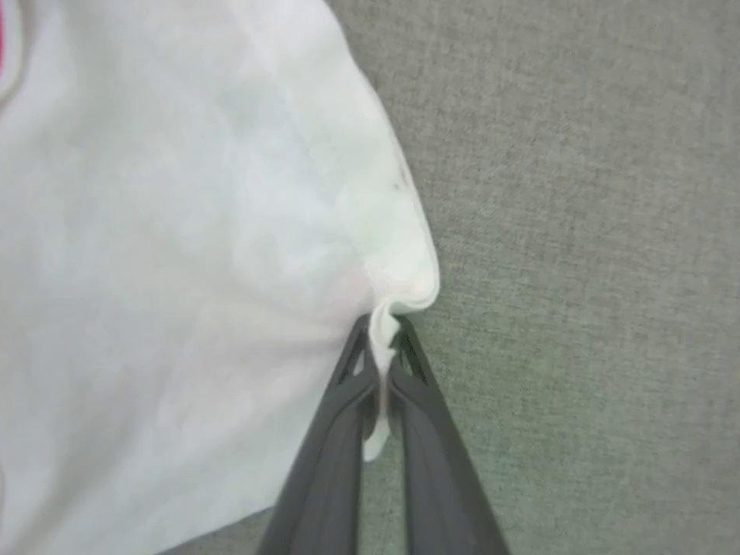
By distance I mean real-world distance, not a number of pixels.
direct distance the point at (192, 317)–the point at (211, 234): 0.020 meters
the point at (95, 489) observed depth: 0.090 meters
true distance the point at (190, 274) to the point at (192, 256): 0.004 meters
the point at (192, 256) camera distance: 0.090 meters
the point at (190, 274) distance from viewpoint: 0.090 meters
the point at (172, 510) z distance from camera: 0.093 meters
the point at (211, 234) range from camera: 0.090 meters
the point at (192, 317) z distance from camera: 0.091 meters
